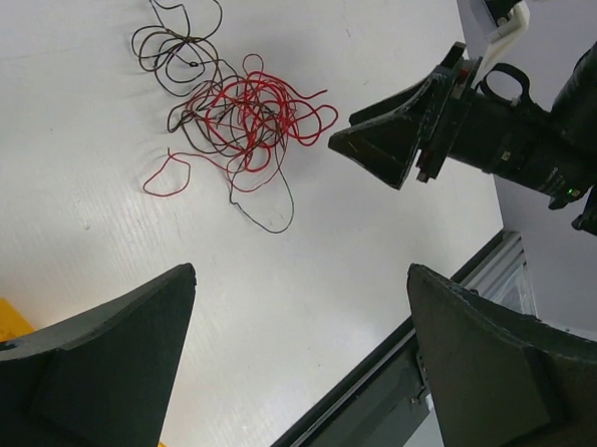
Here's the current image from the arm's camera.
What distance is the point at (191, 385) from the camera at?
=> 38.7 centimetres
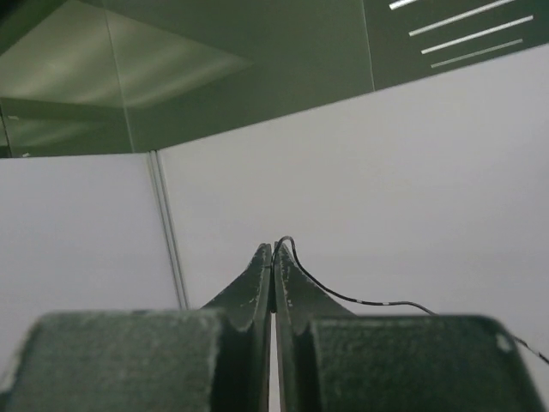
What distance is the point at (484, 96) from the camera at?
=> 57.5 centimetres
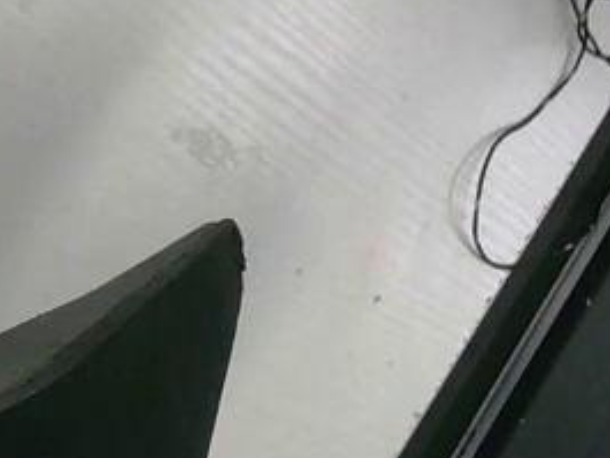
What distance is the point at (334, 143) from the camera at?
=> 26.4 centimetres
